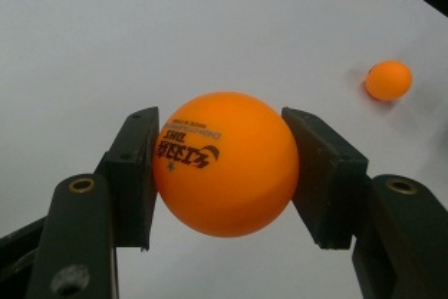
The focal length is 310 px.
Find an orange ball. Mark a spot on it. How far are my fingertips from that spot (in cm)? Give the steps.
Where the fingertips would meet: at (216, 134), depth ~ 11.2 cm
Orange ball: at (389, 75), depth ~ 30.2 cm
Forward = object depth - fingertip depth = 30.2 - 11.2 = 19.0 cm
Right of the fingertips ~ 18.7 cm
Down from the fingertips ~ -5.5 cm
Total distance = sqrt(forward**2 + right**2 + down**2) = sqrt(19.0**2 + 18.7**2 + (-5.5)**2) = 27.2 cm
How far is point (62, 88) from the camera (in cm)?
25.8
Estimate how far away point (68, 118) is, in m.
0.246
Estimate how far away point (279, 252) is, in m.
0.229
